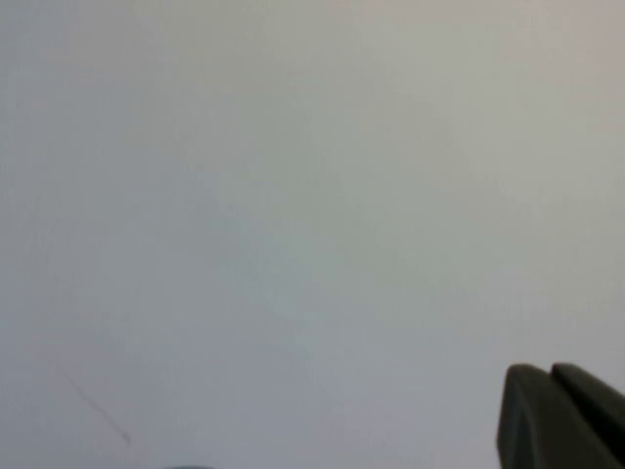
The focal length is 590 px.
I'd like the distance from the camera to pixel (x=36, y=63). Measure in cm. 41.7 cm.
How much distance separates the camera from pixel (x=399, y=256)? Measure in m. 0.427 m.
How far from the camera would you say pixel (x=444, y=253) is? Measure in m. 0.427 m.
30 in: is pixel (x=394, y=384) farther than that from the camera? No.
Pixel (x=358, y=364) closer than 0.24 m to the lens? No.
